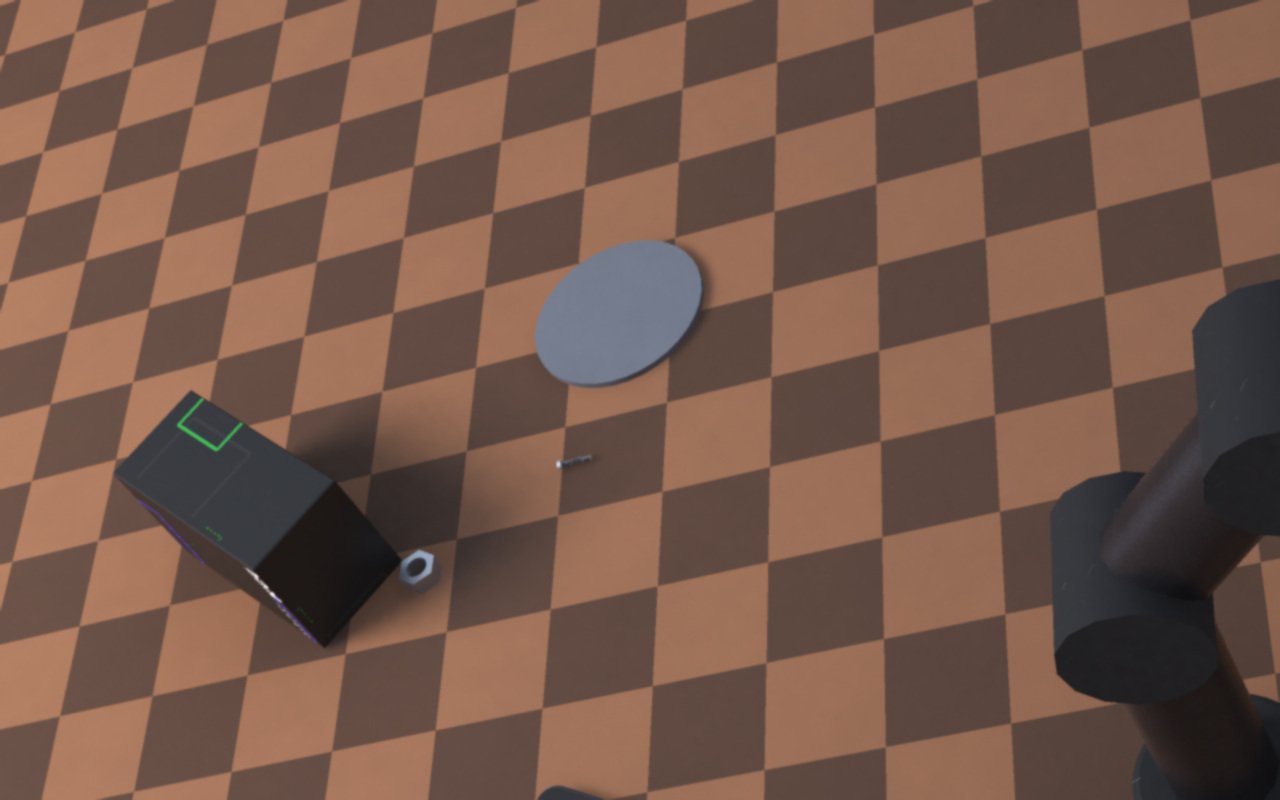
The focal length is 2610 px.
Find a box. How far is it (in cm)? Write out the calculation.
Location: (259, 517)
Endpoints: (147, 436), (372, 594)
Size in pixels = sqrt((372 - 147)**2 + (594 - 436)**2) = 275 px
True size ~ 15.6 cm
Distance from the camera = focal length * true size / size in pixels = 2610 * 15.6 / 275 = 148.1 cm
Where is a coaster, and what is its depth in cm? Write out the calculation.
Location: (619, 314)
Endpoints: (542, 360), (697, 267)
Size in pixels = sqrt((697 - 542)**2 + (360 - 267)**2) = 181 px
True size ~ 10.0 cm
Distance from the camera = focal length * true size / size in pixels = 2610 * 10.0 / 181 = 144.2 cm
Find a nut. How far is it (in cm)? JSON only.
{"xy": [415, 567], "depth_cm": 138.9}
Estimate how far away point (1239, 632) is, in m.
1.160
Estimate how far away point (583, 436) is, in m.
1.403
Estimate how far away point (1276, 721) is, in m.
1.085
